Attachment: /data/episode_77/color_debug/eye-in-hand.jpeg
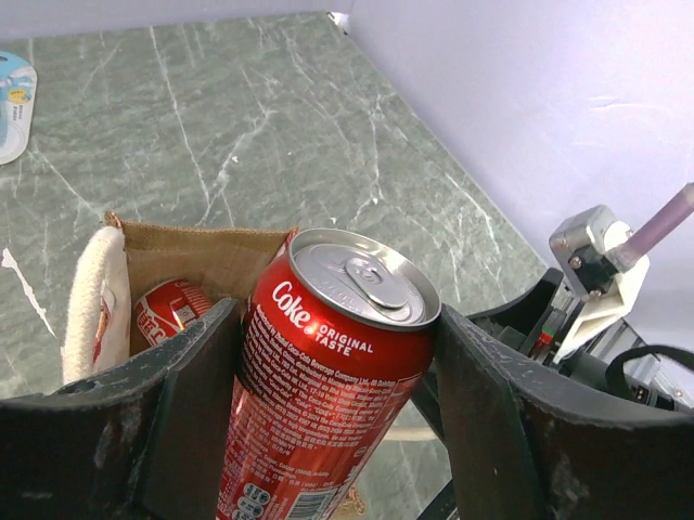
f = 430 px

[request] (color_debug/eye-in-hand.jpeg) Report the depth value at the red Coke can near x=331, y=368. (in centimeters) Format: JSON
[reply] {"result_cm": 11.3}
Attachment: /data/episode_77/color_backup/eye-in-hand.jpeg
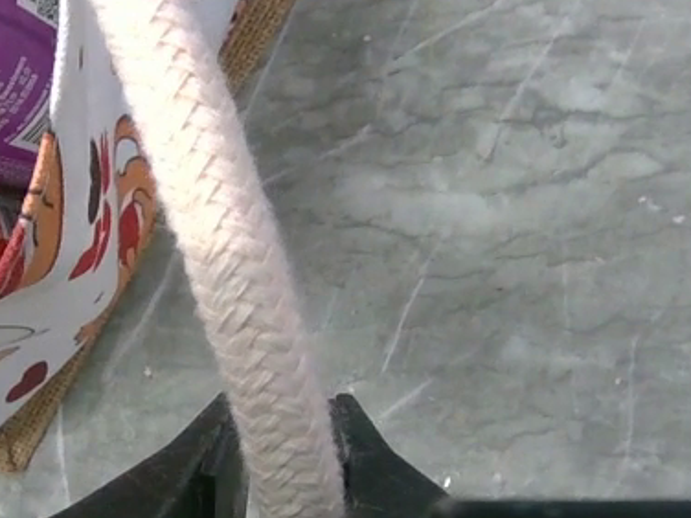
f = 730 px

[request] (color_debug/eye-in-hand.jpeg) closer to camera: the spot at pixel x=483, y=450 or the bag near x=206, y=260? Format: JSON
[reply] {"result": "spot at pixel x=483, y=450"}
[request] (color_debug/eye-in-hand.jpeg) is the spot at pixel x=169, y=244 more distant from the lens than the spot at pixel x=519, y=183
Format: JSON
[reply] {"result": false}
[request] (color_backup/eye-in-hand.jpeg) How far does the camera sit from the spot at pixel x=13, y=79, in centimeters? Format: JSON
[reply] {"result_cm": 14.7}
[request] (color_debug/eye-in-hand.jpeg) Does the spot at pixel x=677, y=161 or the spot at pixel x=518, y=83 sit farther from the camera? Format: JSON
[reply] {"result": "spot at pixel x=518, y=83"}
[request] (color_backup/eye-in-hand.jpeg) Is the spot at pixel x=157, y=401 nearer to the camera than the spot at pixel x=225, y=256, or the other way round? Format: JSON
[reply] {"result": "spot at pixel x=225, y=256"}
